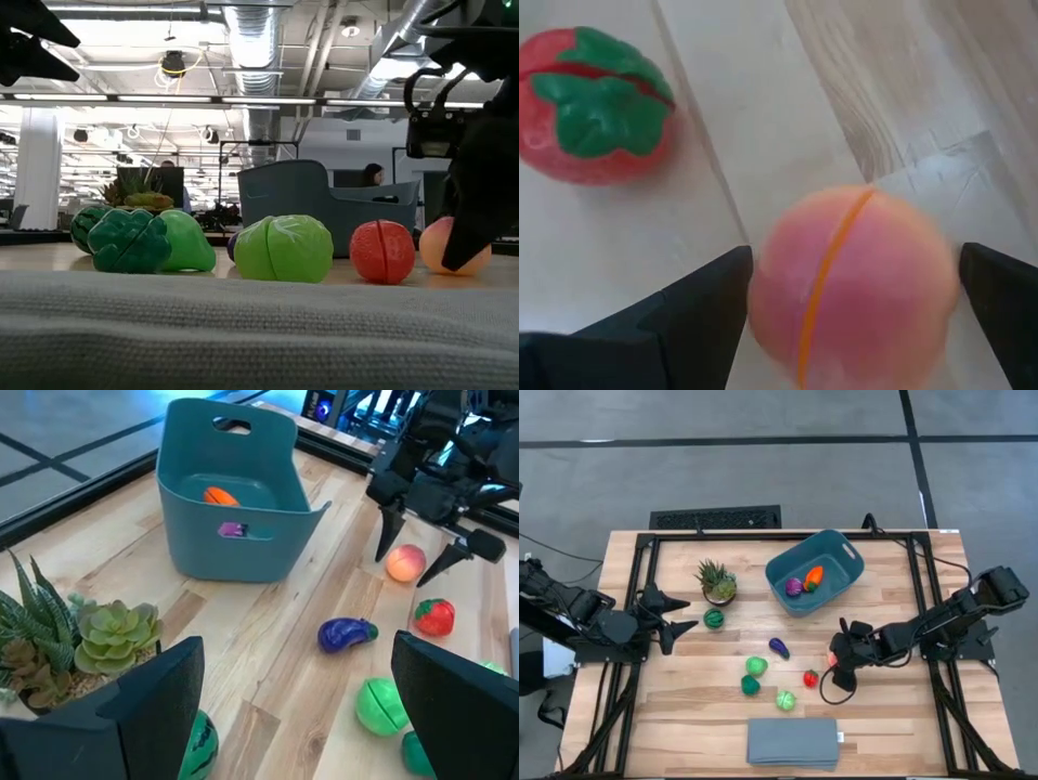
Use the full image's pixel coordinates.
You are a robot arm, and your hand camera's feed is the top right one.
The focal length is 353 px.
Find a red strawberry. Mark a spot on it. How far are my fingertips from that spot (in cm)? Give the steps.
Where the fingertips would meet: at (858, 257), depth ~ 10.9 cm
Red strawberry: at (586, 103), depth ~ 9.0 cm
Forward = object depth - fingertip depth = 9.0 - 10.9 = -1.9 cm
Right of the fingertips ~ -7.2 cm
Down from the fingertips ~ -4.3 cm
Straight-line distance = sqrt(forward**2 + right**2 + down**2) = sqrt((-1.9)**2 + (-7.2)**2 + (-4.3)**2) = 8.6 cm
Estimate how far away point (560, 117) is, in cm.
8.8
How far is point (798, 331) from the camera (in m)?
0.077
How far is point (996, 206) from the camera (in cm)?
11.2
